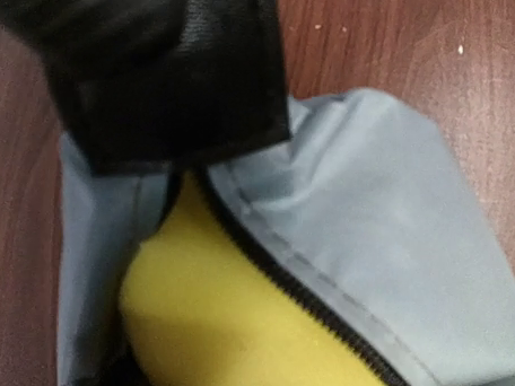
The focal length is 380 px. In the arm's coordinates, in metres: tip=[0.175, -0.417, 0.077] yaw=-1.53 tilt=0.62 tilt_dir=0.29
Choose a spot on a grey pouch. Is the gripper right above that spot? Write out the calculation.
Grey pouch: at (359, 216)
Where the gripper would land: (271, 359)
Error right in the picture: about 0.021 m
Error up in the picture: about 0.037 m
Picture right, in the arm's axes = (cos(yaw), sin(yaw)) = (cos(-1.53), sin(-1.53)) = (0.041, -0.999)
Picture up, in the arm's axes = (-sin(yaw), cos(yaw)) = (0.999, 0.041)
Move = error right * picture right + error up * picture up = 0.021 * (0.041, -0.999) + 0.037 * (0.999, 0.041) = (0.038, -0.019) m
New position = tip + move = (0.175, -0.417) + (0.038, -0.019) = (0.213, -0.436) m
Length of the move = sqrt(0.038^2 + (-0.019)^2) = 0.042 m
Lined up (within 0.02 m)? 0.042 >= 0.02, so no
